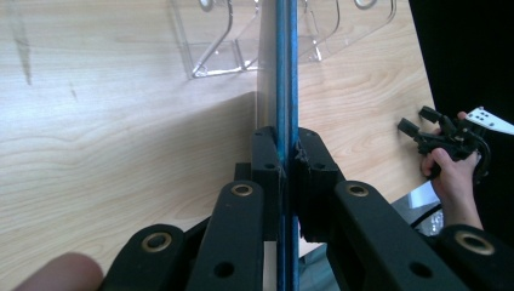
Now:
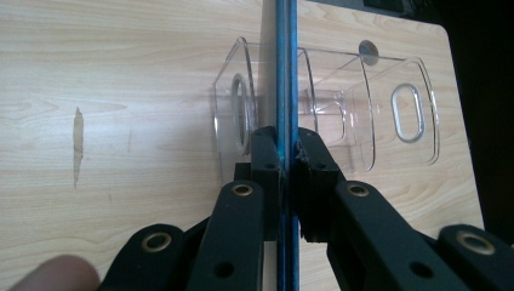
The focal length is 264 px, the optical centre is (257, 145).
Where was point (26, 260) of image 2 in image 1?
out of view
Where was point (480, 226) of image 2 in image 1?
[432, 108]
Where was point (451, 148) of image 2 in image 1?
[403, 39]
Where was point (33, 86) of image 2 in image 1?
out of view
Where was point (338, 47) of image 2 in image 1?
out of view
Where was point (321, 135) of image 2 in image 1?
hidden
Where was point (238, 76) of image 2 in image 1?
out of view
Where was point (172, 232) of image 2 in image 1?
on the gripper
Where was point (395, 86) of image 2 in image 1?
out of view
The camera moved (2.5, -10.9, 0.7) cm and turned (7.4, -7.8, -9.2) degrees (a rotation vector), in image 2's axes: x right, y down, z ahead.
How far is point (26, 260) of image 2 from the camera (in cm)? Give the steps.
Same point in image 1: out of view, so can't triangulate
Depth by eye ≈ 27.5 cm
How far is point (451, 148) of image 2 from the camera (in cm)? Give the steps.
Same point in image 1: (403, 39)
Lens distortion: small
Without the rotation = (403, 39) rotated by (-7.4, 7.8, 9.2) degrees = (461, 97)
Parallax in y = 97 - 148 = -51 px
Pixels from centre = 97 - 145 = -48 px
Depth = (focal length * move down - pixels from centre * move ahead) / parallax = (264 * (-10.9) - (-48) * 0.7) / (-51) = (-2877.6 - (-33.6)) / (-51) = -2844 / (-51) = 55.8 cm
